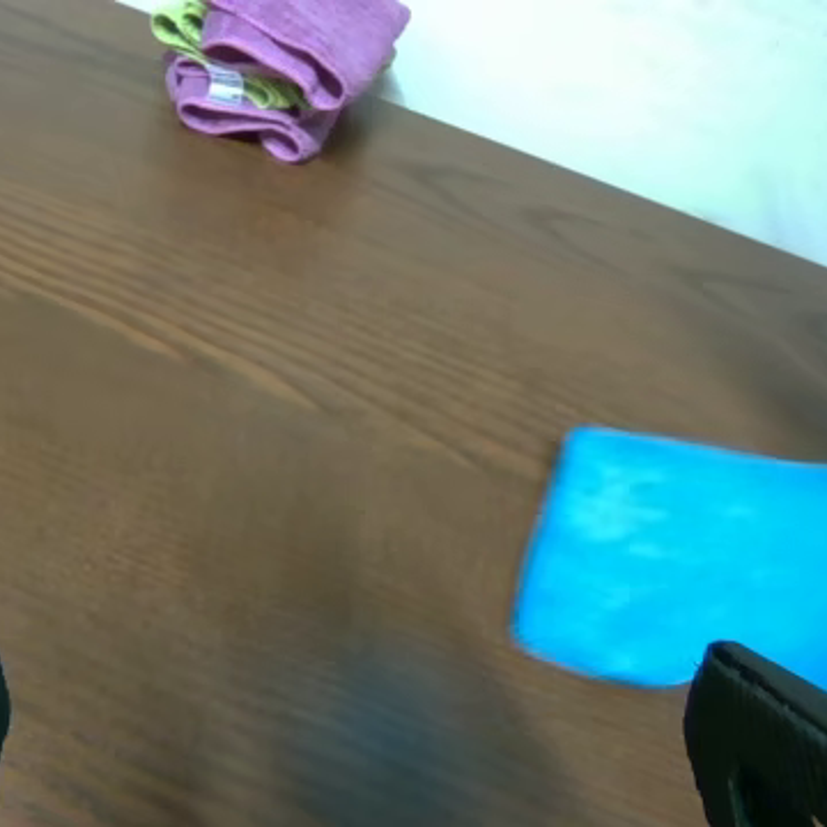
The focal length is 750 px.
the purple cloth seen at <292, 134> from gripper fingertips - 16 in.
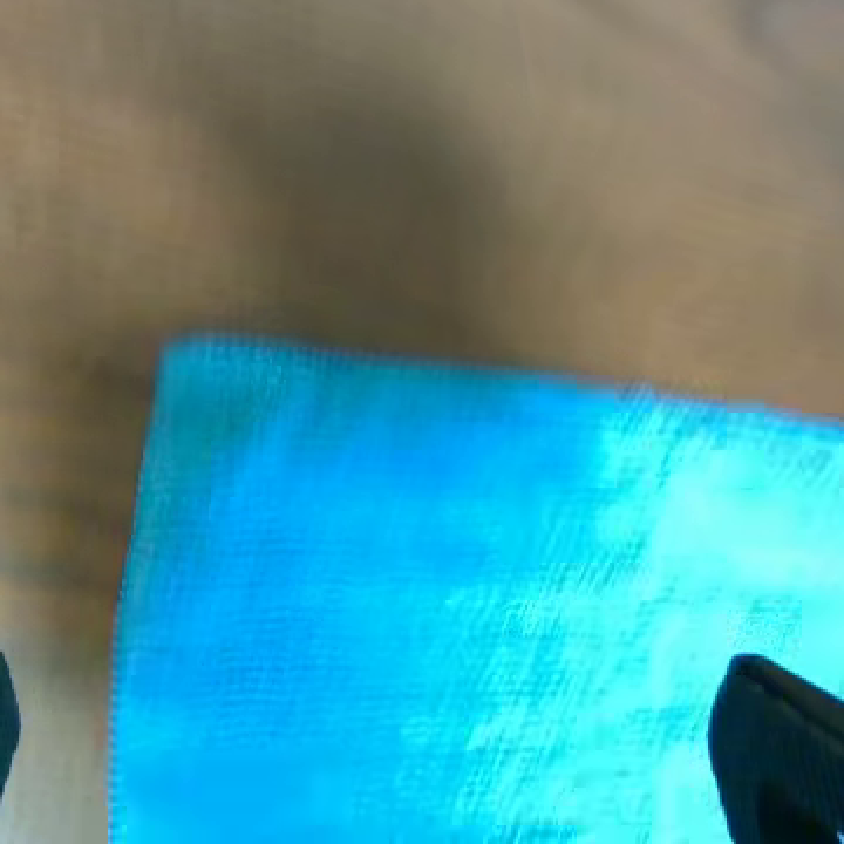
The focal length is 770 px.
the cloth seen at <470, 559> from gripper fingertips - 5 in.
